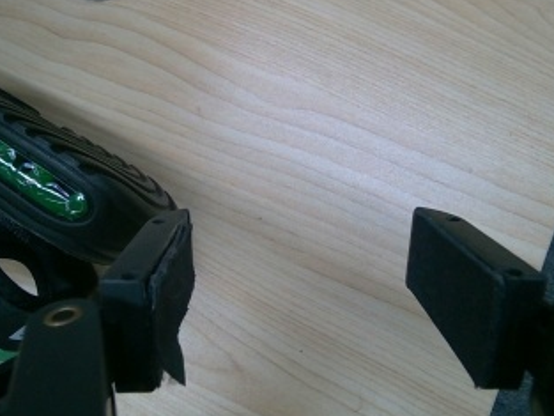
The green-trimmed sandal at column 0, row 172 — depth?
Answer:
4.8 inches or so.
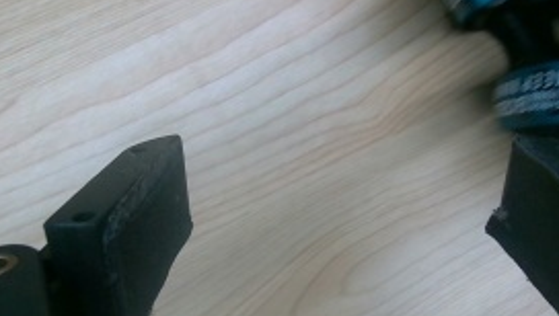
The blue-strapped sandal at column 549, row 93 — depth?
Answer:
5.2 inches or so.
